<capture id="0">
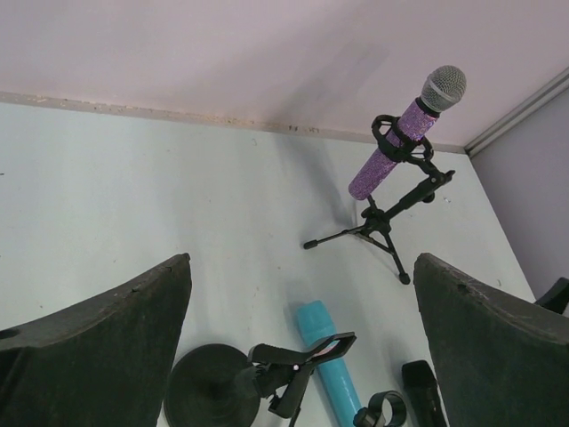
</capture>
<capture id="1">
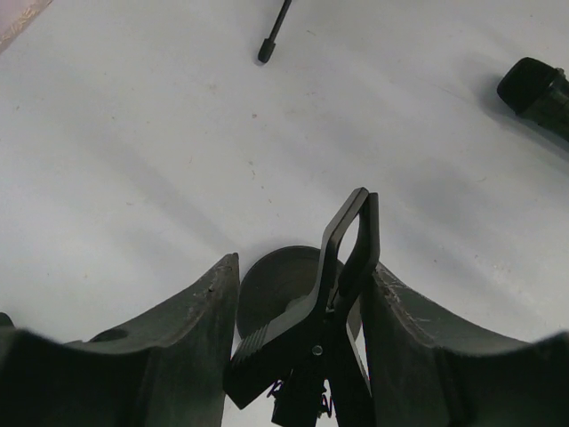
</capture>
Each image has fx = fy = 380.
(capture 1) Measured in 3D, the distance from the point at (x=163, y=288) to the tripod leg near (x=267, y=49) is 246 millimetres.
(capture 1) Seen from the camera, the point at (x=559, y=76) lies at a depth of 315 millimetres.
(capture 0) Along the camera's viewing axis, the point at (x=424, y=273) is 133 millimetres out.
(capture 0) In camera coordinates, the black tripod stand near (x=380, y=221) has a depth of 591 millimetres.
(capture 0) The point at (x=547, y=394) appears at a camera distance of 65 millimetres.
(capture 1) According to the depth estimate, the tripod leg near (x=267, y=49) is 372 millimetres from the camera.
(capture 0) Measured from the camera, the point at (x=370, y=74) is 639 millimetres away.
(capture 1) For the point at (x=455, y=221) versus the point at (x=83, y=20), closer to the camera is the point at (x=455, y=221).
